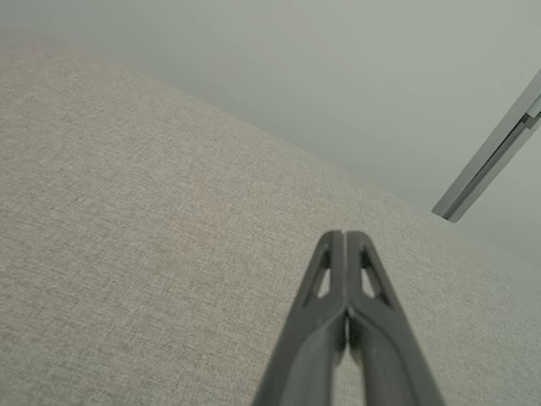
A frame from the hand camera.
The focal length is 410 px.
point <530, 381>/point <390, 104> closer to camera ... Point <530, 381>
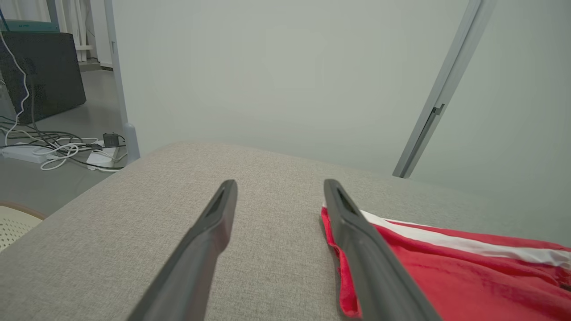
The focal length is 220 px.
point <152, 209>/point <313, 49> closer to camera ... Point <152, 209>
